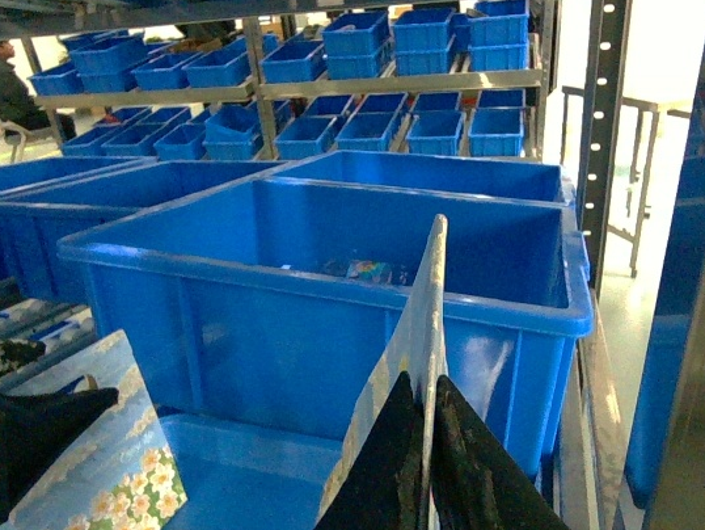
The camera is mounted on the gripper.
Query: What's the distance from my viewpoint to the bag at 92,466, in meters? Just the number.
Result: 0.36
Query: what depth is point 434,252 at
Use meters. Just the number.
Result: 0.13
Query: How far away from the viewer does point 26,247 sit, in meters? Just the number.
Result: 0.86
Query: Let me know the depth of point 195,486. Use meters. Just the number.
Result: 0.46
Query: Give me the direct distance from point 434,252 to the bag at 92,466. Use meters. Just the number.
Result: 0.34
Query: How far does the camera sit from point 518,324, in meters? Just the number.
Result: 0.36
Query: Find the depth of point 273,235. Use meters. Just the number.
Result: 0.82
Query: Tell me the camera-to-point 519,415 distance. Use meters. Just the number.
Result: 0.40
